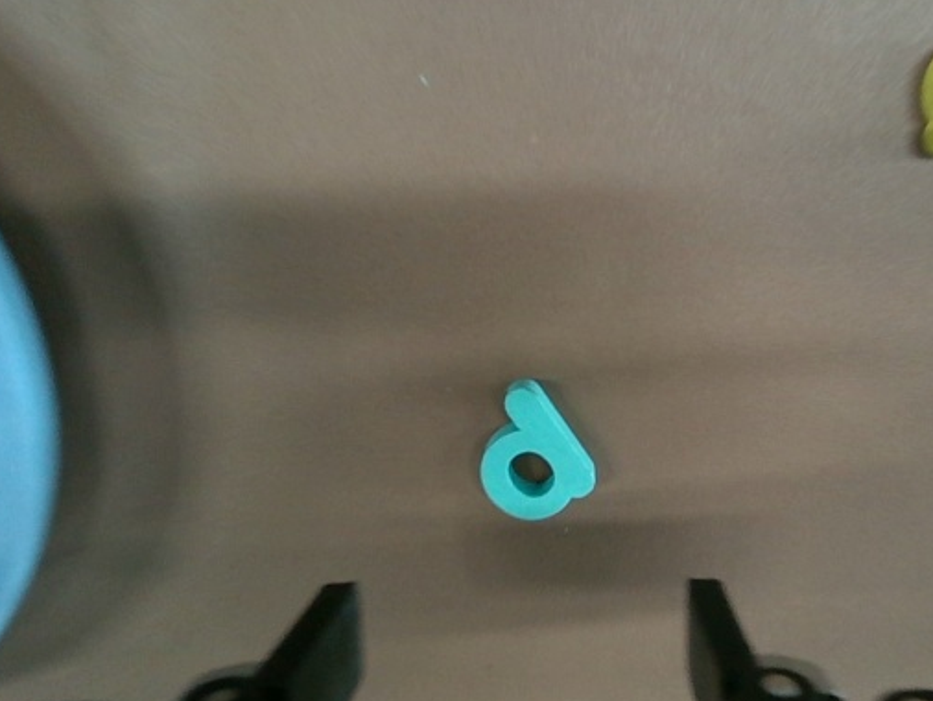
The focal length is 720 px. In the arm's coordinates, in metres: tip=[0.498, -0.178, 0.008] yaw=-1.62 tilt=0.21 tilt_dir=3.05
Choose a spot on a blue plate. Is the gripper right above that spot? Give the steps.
Blue plate: pixel (34, 465)
Where the gripper would land: (530, 555)
Error right in the image: about -0.101 m
Error up in the image: about 0.040 m
Image right, in the arm's axes = (cos(yaw), sin(yaw)) = (cos(-1.62), sin(-1.62)) = (-0.049, -0.999)
Image up, in the arm's axes = (-sin(yaw), cos(yaw)) = (0.999, -0.049)
Move = error right * image right + error up * image up = -0.101 * (-0.049, -0.999) + 0.040 * (0.999, -0.049) = (0.045, 0.099) m
Target = tip + move = (0.498, -0.178) + (0.045, 0.099) = (0.543, -0.079) m
Distance to move = sqrt(0.045^2 + 0.099^2) = 0.109 m
Lined up (within 0.02 m)? 0.109 >= 0.02, so no
